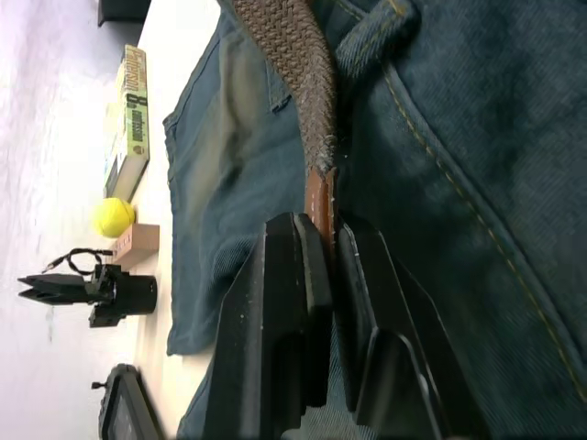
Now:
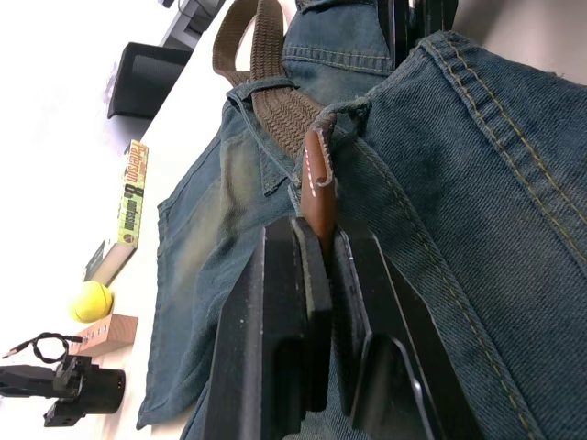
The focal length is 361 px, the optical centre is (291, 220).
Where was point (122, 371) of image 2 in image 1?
[152, 276]
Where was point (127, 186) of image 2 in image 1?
[128, 96]
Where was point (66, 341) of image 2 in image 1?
[98, 255]
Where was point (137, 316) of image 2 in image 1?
[157, 224]
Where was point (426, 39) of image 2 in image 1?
out of view
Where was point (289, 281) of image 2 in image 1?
on the gripper
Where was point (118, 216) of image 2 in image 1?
[125, 129]
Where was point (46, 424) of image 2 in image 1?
[91, 325]
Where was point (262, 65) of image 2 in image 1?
out of view
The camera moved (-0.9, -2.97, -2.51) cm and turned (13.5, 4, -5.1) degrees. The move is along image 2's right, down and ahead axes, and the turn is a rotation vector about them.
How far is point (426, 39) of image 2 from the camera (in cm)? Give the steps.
Match in image 1: out of view, so can't triangulate
Estimated depth ≈ 14.7 cm
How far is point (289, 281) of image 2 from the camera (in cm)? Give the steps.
Match in image 1: it moves with the camera, so can't triangulate
Estimated depth ≈ 6.4 cm
